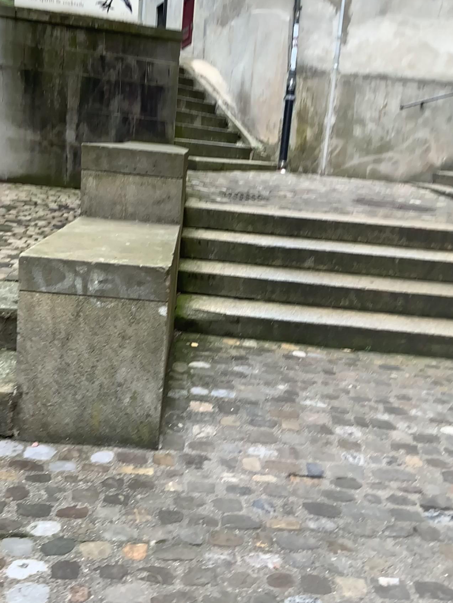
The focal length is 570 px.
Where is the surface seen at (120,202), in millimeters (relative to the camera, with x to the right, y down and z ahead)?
(-514, -481, 2737)

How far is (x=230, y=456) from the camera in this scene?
2.00 metres

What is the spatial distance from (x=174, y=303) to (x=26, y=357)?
4.69ft

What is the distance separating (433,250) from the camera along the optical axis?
3.83 metres

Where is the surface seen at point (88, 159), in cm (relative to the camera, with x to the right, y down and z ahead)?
(-68, -70, 276)

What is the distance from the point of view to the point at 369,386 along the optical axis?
266 centimetres

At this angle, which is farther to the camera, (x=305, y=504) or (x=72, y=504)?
(x=305, y=504)

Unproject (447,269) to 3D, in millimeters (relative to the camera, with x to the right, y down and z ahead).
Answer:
(1407, -207, 3656)

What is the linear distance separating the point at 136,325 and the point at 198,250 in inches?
70.7

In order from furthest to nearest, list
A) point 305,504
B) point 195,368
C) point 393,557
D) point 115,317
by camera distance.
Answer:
point 195,368 > point 115,317 > point 305,504 > point 393,557

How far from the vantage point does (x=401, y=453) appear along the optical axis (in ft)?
6.96

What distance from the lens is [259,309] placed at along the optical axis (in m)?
3.30

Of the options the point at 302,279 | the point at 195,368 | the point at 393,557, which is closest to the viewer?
the point at 393,557

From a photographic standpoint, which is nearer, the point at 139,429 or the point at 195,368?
the point at 139,429

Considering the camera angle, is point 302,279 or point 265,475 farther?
point 302,279

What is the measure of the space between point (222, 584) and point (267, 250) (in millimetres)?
2501

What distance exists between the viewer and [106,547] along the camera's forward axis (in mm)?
1517

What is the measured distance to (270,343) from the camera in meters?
3.08

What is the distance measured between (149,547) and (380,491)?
79 centimetres

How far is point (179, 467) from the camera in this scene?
1907mm

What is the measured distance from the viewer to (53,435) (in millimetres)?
1995

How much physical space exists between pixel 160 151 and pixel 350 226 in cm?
167

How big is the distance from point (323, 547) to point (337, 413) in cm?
84
